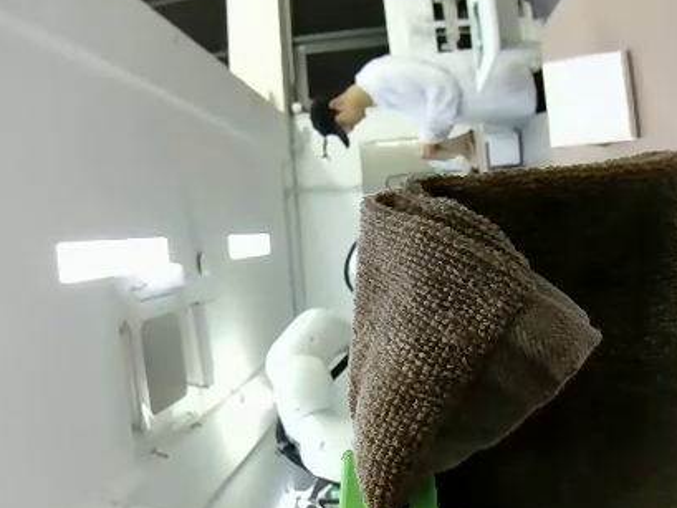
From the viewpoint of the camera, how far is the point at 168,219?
3.578 meters

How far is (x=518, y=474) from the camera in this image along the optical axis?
0.428 feet

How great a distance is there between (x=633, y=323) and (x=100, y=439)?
2.803 m

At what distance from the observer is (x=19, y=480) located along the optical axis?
1950mm

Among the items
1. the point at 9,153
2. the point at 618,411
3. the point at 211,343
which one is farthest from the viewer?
the point at 211,343

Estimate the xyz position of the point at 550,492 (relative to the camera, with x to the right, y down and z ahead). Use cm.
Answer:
(5.0, 5.6, 12.9)

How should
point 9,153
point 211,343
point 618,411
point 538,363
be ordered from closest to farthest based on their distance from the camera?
1. point 538,363
2. point 618,411
3. point 9,153
4. point 211,343

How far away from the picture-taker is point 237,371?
4317 mm

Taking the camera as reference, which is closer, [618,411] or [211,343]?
[618,411]

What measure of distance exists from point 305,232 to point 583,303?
568.2 cm

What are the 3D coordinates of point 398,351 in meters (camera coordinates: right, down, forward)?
(0.011, 0.018, 0.112)

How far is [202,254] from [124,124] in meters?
1.132

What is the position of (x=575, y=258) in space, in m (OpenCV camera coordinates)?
(0.052, 0.001, 0.127)

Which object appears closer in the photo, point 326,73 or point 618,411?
point 618,411

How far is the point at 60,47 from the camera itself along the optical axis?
263.3cm

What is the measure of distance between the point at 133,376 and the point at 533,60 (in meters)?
2.367

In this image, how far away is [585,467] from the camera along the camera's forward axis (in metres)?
0.128

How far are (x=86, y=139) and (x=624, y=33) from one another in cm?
272.9

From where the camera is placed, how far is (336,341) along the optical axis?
1.122m

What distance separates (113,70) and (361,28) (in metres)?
3.337

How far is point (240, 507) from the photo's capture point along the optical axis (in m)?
3.893

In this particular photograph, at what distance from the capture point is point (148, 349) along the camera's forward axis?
3.122 meters
